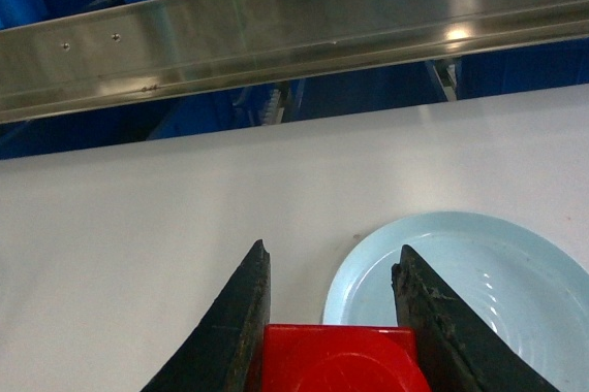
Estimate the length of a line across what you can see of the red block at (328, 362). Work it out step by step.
True size ≈ 2.8 cm
Edge pixels: (262, 362), (416, 362)
Size in pixels = 416 − 262 = 154 px
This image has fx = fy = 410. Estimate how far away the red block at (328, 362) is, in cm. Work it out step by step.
Depth = focal length × true size ÷ size in pixels = 410 × 2.8 ÷ 154 = 7.5 cm
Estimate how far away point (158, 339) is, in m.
0.326
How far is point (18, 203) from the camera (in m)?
0.491
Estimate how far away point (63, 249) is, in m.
0.419
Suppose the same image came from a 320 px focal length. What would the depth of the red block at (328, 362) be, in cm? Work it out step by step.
Depth = focal length × true size ÷ size in pixels = 320 × 2.8 ÷ 154 = 5.8 cm
